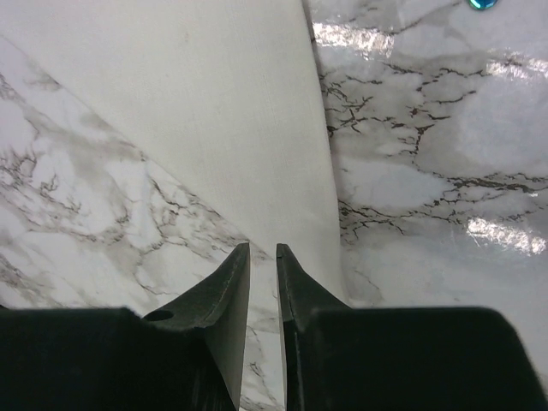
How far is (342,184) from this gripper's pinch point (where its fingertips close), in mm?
57

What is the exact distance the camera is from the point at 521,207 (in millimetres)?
144

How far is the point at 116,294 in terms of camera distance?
0.973ft

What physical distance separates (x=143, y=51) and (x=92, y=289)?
0.225 meters

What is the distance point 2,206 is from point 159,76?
0.253m

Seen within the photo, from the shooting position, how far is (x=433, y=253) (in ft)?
0.548

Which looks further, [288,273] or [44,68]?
[44,68]

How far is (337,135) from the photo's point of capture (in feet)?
0.547

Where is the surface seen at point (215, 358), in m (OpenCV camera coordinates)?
(-0.012, 0.030, 0.066)

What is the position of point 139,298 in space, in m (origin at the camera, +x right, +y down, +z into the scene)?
(-0.116, 0.077, 0.284)

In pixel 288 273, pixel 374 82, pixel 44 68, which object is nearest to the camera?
pixel 288 273

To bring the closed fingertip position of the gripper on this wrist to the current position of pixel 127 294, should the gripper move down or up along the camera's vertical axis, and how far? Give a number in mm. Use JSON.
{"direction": "down", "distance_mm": 56}

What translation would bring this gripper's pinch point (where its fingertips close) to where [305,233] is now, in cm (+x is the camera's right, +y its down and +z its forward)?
(2.2, -0.5, 4.3)

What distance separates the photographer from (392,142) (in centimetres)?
15.7

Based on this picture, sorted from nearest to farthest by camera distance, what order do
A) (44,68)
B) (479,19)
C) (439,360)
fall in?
(439,360) < (479,19) < (44,68)

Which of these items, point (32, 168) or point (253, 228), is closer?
point (253, 228)

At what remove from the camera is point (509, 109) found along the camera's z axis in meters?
0.134

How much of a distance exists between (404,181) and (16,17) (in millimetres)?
275

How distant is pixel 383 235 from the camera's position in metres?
0.175

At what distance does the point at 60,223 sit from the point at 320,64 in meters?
0.266

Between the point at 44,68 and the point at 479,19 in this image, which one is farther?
the point at 44,68

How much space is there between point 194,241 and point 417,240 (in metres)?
0.143

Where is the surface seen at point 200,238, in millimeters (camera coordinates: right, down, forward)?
(-52, 21, 230)

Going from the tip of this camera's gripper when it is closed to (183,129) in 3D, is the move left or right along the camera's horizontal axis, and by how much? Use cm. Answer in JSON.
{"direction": "left", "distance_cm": 5.0}

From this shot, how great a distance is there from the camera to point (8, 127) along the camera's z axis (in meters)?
0.279

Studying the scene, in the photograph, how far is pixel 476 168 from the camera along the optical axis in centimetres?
14.6

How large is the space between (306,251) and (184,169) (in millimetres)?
93
